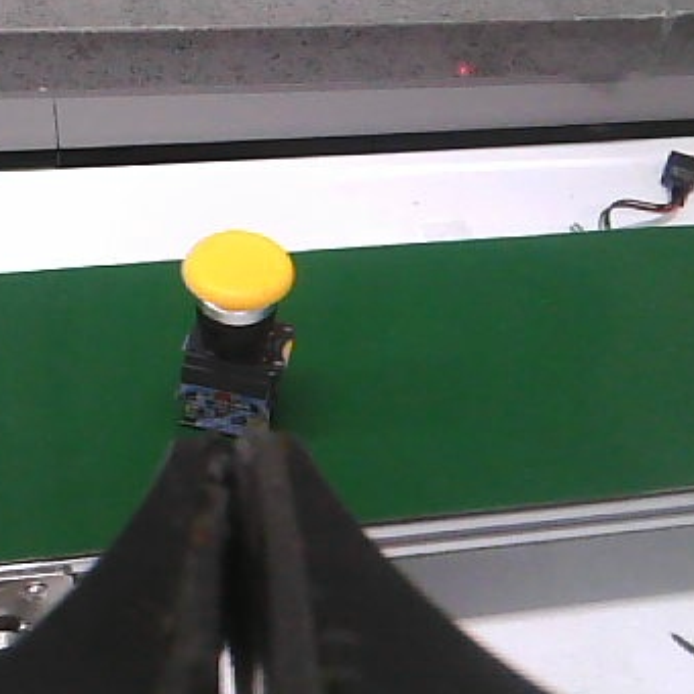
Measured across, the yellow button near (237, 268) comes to 4 cm.
